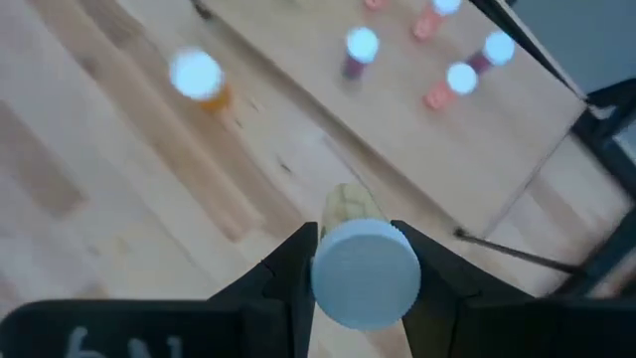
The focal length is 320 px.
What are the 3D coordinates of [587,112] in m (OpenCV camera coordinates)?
(0.318, -0.081, 0.381)

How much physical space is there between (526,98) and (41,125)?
0.540 metres

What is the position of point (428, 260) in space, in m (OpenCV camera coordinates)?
(0.025, 0.019, 0.076)

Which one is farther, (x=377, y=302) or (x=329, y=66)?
(x=329, y=66)

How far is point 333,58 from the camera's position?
1.119 ft

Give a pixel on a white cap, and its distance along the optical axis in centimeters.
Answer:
(367, 273), 7.8 centimeters

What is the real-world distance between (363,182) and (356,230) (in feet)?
0.999

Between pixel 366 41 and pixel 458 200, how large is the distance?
187mm

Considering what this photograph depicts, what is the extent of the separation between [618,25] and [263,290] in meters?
0.581

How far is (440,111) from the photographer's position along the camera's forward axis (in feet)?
1.129

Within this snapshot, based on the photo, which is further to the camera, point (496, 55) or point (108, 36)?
point (108, 36)

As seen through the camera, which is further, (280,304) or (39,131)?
(39,131)

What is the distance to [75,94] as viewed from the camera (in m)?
0.364

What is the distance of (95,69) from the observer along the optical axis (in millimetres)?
367

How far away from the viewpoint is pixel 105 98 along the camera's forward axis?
1.201 feet

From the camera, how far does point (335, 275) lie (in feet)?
0.257

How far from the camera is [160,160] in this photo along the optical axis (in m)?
0.366

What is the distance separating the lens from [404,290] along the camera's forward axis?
0.079m
